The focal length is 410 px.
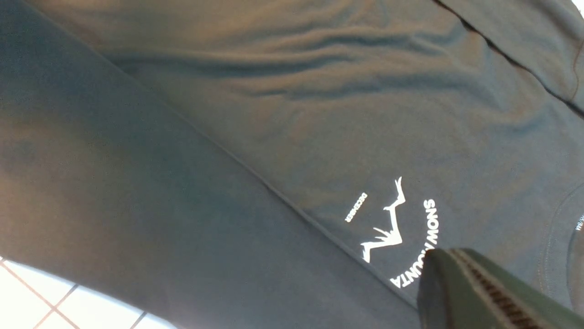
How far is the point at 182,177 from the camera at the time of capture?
319mm

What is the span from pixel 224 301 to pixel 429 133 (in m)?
0.225

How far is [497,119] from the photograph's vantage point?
0.389 metres

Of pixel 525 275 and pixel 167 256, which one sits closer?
pixel 167 256

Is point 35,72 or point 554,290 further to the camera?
point 554,290

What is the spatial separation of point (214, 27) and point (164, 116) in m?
0.091

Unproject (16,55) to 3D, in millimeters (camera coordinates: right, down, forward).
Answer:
(-218, -89, 319)

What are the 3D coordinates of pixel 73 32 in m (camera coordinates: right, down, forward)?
(-0.182, -0.112, 0.334)

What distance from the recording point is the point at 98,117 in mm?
319

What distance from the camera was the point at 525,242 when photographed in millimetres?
362

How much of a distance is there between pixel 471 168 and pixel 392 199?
0.271 feet

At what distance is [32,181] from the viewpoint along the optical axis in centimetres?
29.9

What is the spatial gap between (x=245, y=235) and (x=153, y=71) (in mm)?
153

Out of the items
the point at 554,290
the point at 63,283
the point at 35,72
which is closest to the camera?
the point at 63,283

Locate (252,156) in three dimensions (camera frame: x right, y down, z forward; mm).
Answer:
(-39, -12, 334)

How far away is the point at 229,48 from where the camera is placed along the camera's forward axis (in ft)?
1.164

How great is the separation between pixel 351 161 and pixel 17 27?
28.6 centimetres

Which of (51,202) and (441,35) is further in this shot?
(441,35)

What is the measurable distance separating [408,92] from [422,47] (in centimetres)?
4.9

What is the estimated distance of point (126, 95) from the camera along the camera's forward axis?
328 mm

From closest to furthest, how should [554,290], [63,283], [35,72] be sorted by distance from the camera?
[63,283] < [35,72] < [554,290]

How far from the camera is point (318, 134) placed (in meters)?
0.351

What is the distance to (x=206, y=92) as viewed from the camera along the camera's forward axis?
34.1 centimetres
